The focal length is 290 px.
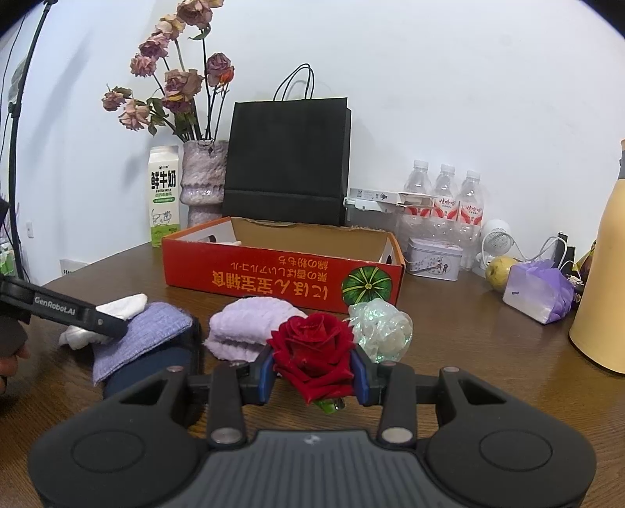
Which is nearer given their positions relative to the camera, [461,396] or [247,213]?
[461,396]

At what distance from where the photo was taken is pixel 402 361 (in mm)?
268

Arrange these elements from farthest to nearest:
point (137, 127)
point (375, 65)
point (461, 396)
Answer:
point (375, 65) → point (137, 127) → point (461, 396)

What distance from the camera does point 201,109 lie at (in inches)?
23.61

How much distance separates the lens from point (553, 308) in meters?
0.337

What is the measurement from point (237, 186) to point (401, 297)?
1.320 ft

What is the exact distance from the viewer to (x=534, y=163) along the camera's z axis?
51.0 centimetres

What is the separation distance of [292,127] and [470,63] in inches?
18.54

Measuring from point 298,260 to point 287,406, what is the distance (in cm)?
18.1

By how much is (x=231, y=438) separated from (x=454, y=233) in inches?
24.56

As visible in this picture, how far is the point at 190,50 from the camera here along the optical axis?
0.583 meters

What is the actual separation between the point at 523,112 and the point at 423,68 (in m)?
0.268

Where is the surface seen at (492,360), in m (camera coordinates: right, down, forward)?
(0.197, 0.087, 0.269)

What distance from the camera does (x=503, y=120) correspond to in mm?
498

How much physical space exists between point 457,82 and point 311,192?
0.451 metres

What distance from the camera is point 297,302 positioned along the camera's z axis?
0.362 metres

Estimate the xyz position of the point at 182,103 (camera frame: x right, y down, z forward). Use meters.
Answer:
(-0.265, -0.359, 0.460)

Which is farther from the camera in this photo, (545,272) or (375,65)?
(375,65)

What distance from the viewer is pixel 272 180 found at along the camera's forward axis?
56.0cm

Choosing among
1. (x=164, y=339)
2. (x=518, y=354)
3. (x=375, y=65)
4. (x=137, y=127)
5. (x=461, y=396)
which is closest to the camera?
(x=461, y=396)

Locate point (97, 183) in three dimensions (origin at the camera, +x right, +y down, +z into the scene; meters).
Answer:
(-0.775, -0.353, 0.786)

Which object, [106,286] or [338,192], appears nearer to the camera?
[106,286]

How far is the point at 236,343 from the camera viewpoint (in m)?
0.235
